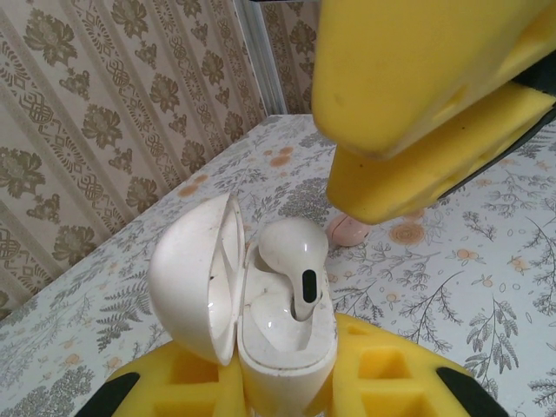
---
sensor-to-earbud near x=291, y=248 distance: 7 centimetres
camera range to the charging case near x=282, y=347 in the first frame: 6 centimetres
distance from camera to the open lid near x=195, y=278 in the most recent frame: 6 centimetres
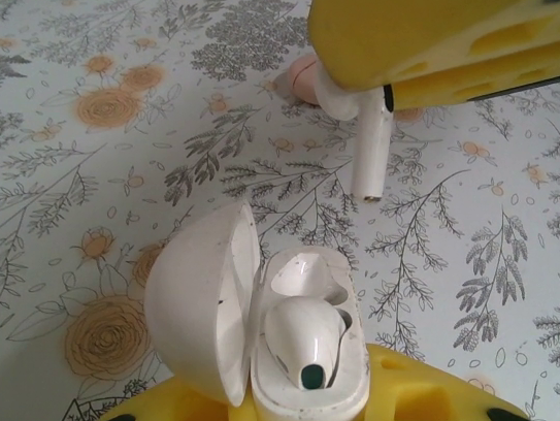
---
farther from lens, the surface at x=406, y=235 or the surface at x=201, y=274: the surface at x=406, y=235
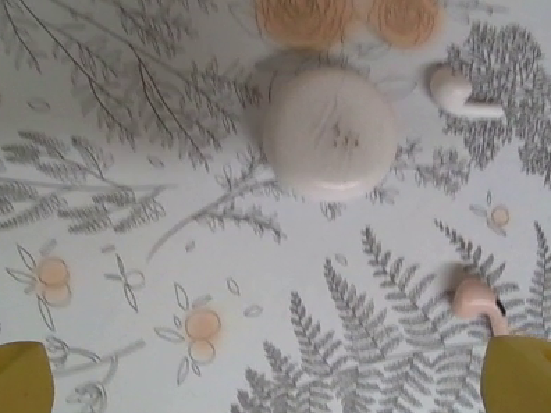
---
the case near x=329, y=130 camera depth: 19 centimetres
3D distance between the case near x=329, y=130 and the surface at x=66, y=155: 10 centimetres
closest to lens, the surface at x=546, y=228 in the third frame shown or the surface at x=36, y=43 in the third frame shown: the surface at x=36, y=43 in the third frame shown
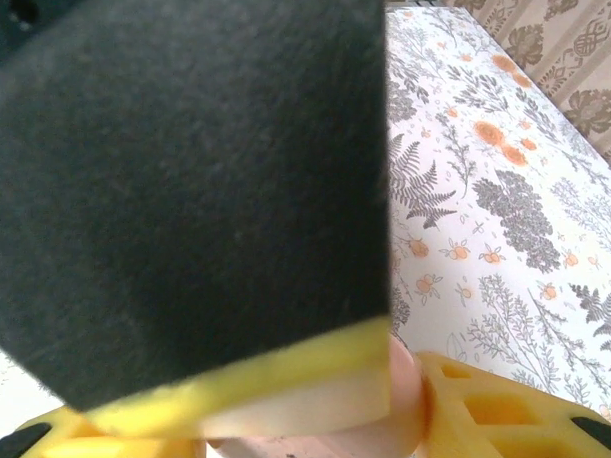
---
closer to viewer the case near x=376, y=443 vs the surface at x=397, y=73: the case near x=376, y=443
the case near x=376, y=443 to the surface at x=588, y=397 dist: 35 centimetres
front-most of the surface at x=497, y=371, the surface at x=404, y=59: the surface at x=497, y=371
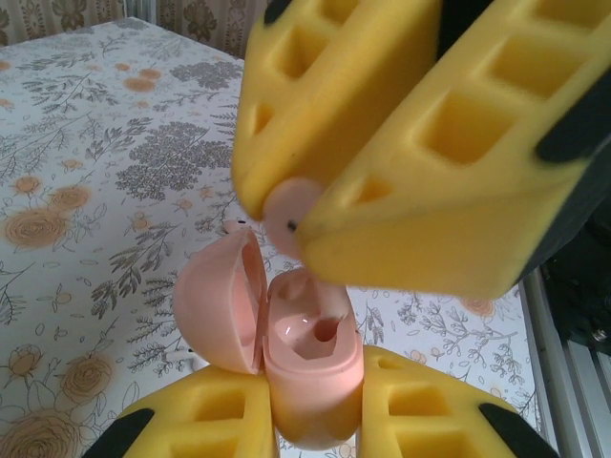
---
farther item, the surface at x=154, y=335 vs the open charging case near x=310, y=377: the surface at x=154, y=335
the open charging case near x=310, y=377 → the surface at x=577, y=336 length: 40 centimetres
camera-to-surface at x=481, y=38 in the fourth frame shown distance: 62 centimetres
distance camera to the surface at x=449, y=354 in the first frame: 27 centimetres
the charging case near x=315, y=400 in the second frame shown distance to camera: 6 centimetres
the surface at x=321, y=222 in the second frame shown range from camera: 24 centimetres
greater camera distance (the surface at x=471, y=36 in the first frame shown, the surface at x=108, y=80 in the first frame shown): the surface at x=108, y=80 in the first frame shown
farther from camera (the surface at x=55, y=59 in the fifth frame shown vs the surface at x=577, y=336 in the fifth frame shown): the surface at x=55, y=59 in the fifth frame shown
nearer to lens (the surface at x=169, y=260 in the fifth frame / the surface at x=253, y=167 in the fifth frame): the surface at x=253, y=167 in the fifth frame
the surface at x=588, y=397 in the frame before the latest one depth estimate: 33 centimetres
